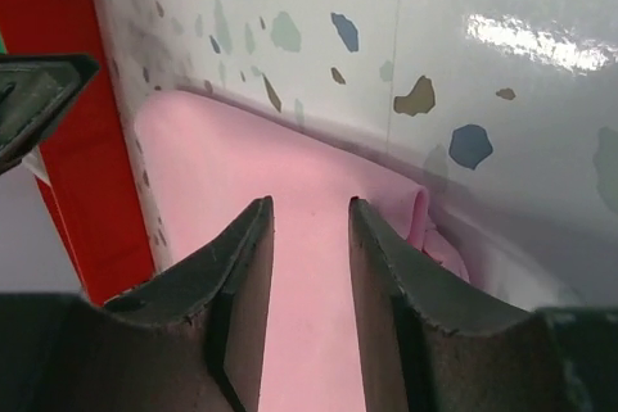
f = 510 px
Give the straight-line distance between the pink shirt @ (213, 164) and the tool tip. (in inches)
approximately 6.1 inches

